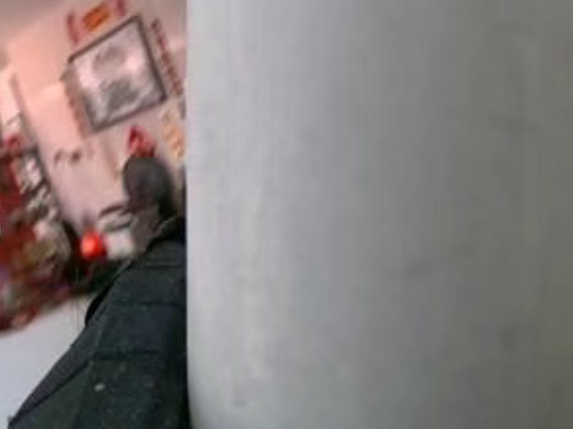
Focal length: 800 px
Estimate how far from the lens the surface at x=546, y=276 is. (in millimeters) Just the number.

59

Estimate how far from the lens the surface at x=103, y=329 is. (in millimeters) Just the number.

73

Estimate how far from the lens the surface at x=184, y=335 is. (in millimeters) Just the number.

71

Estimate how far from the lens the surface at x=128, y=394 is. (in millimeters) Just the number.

65

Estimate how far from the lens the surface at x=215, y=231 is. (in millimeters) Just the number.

63

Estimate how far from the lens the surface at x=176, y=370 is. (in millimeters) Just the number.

68

